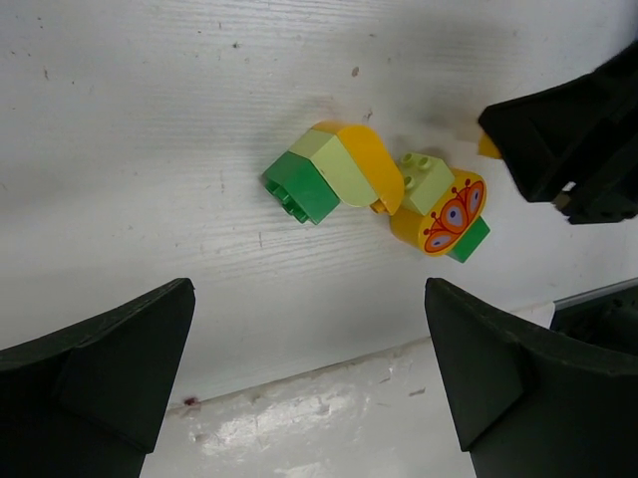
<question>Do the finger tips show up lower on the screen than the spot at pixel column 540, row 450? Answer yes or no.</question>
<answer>No.</answer>
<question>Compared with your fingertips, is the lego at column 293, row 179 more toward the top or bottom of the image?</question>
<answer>The lego at column 293, row 179 is nearer the top of the image than the fingertips.</answer>
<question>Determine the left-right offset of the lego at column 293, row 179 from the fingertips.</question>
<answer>Probably 0.8 cm to the left.</answer>
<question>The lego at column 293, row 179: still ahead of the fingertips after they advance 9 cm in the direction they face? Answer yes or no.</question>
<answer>no</answer>
